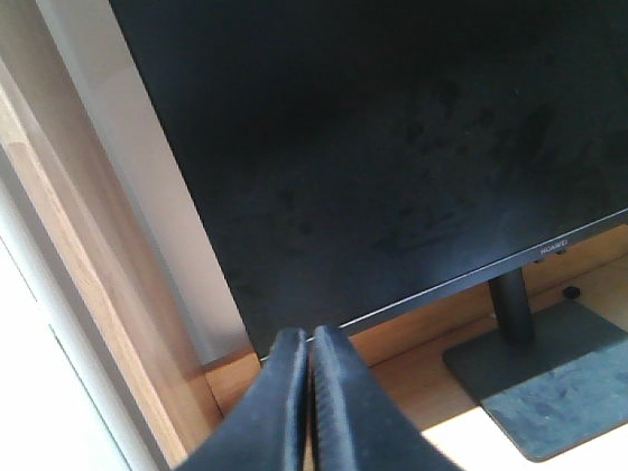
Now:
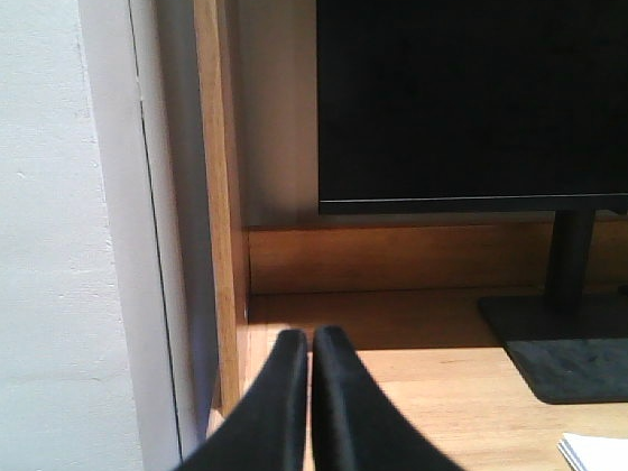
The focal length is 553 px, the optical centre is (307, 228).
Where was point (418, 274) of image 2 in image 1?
[380, 346]
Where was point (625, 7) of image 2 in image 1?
[472, 89]
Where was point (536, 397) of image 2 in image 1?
[526, 459]
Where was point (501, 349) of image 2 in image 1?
[479, 409]
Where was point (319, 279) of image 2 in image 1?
hidden
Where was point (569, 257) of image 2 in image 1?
[508, 293]
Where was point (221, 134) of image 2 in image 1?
[139, 367]
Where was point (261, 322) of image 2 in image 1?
hidden
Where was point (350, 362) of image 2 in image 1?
on the gripper
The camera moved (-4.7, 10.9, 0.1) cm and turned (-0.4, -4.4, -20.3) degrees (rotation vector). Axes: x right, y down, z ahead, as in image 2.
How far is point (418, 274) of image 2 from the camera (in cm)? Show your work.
Same point in image 1: (380, 346)
Lens distortion: small
With the camera's turn undone = (380, 346) rotated by (0.4, 4.4, 20.3) degrees = (377, 369)
Parallax in y = 369 - 274 = 95 px
Pixels from centre = 369 - 228 = 141 px
Depth = (focal length * move down - pixels from centre * move ahead) / parallax = (553 * 10.9 - 141 * 0.1) / 95 = (6027.7 - 14.1) / 95 = 6013.6 / 95 = 63.3 cm
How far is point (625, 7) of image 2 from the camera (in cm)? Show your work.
Same point in image 1: (472, 89)
Lens distortion: small
With the camera's turn undone = (472, 89) rotated by (0.4, 4.4, 20.3) degrees = (559, 156)
Parallax in y = 156 - 7 = 149 px
Pixels from centre = 156 - 228 = -72 px
Depth = (focal length * move down - pixels from centre * move ahead) / parallax = (553 * 10.9 - (-72) * 0.1) / 149 = (6027.7 - (-7.2)) / 149 = 6034.9 / 149 = 40.5 cm
